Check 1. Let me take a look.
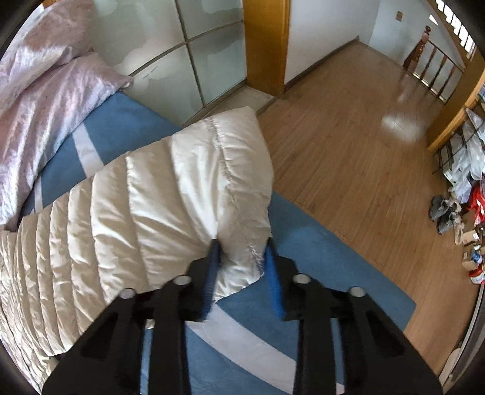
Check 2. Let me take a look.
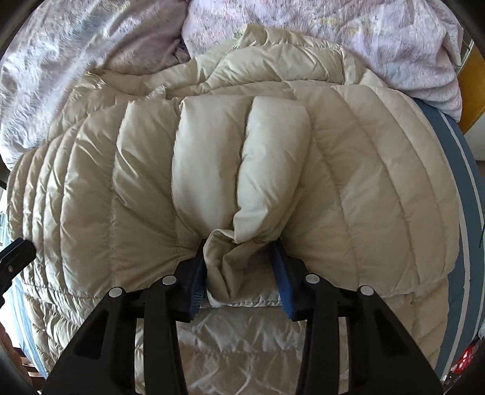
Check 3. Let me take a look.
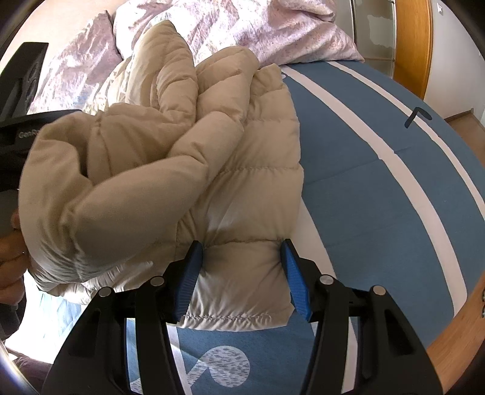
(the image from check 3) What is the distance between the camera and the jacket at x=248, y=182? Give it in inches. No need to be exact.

5

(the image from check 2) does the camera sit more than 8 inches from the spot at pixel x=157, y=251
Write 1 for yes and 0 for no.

0

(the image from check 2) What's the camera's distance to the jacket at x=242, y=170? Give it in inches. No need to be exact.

4

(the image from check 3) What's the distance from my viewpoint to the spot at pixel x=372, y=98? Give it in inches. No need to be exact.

9

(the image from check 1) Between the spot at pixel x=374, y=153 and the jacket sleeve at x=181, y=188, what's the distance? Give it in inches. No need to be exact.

48

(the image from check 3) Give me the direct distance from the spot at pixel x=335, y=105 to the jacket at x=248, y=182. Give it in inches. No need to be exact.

8

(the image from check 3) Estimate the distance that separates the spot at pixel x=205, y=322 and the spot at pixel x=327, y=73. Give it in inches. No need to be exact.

17

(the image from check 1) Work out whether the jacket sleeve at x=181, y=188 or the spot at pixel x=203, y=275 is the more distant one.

jacket sleeve at x=181, y=188

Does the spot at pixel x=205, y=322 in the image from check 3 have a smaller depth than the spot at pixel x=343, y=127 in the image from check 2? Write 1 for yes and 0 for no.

1

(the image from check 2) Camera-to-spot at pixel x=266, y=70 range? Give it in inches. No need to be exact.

6

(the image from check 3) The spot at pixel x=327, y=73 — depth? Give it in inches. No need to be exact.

12

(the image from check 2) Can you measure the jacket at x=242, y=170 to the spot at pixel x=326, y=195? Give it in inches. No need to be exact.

2

